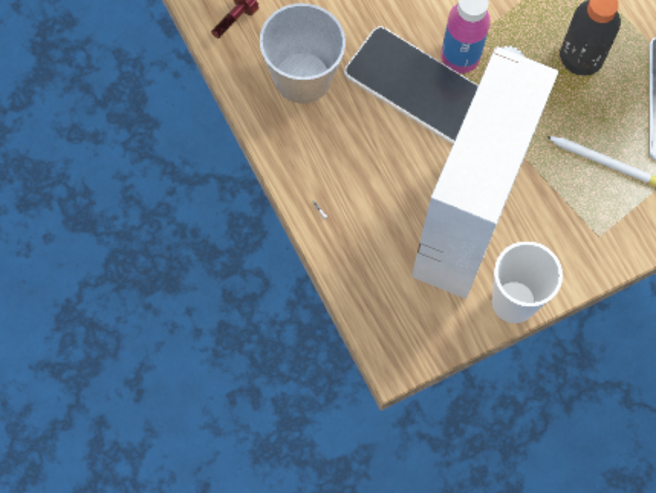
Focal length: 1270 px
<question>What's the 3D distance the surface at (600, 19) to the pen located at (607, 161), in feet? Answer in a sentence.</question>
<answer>They're about 0.5 feet apart.</answer>
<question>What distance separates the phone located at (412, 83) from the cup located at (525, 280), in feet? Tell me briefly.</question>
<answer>Estimated: 0.8 feet.</answer>
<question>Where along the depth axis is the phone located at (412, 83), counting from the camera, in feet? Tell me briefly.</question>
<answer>4.5 feet.</answer>
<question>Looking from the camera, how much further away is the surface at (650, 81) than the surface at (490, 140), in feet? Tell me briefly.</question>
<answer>0.8 feet, approximately.</answer>
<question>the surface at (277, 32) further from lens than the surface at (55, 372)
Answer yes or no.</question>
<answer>No</answer>
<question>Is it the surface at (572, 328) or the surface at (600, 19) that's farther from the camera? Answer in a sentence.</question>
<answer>The surface at (572, 328) is deeper.</answer>
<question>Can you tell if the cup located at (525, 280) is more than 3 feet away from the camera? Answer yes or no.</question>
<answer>Yes</answer>
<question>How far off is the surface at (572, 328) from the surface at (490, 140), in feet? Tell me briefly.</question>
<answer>3.8 feet or so.</answer>
